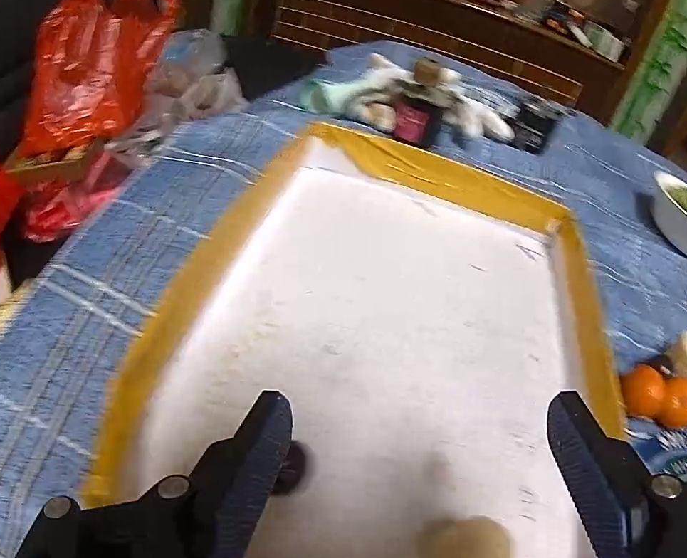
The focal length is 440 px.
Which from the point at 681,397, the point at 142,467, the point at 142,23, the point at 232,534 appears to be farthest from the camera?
the point at 142,23

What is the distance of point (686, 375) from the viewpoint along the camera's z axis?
0.801ft

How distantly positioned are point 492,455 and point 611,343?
0.467 ft

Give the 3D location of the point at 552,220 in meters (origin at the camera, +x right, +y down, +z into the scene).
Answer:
(0.172, -0.050, 0.332)

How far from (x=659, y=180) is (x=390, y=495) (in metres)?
0.480

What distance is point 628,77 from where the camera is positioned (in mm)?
972

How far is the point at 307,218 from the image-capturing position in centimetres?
30.8

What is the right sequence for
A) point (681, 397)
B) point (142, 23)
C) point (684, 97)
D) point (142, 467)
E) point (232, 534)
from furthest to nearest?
point (684, 97) → point (142, 23) → point (681, 397) → point (142, 467) → point (232, 534)

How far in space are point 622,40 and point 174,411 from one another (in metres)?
1.368

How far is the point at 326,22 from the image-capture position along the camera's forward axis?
1.152 meters

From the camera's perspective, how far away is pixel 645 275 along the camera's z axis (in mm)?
344

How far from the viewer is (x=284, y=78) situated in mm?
1015

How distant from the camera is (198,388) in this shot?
0.661ft

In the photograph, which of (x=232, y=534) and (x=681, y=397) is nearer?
(x=232, y=534)

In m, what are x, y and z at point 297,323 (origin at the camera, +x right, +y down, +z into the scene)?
(-0.026, 0.025, 0.242)

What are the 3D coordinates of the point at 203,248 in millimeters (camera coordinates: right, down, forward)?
(-72, -15, 215)

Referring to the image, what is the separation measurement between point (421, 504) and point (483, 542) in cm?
4.2

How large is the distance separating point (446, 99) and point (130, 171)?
0.574 m

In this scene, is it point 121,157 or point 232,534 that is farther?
point 121,157

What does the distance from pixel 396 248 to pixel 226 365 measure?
0.147 m

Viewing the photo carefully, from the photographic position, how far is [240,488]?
7.9 centimetres

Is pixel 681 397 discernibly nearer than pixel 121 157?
Yes

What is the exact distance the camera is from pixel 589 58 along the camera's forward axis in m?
0.981
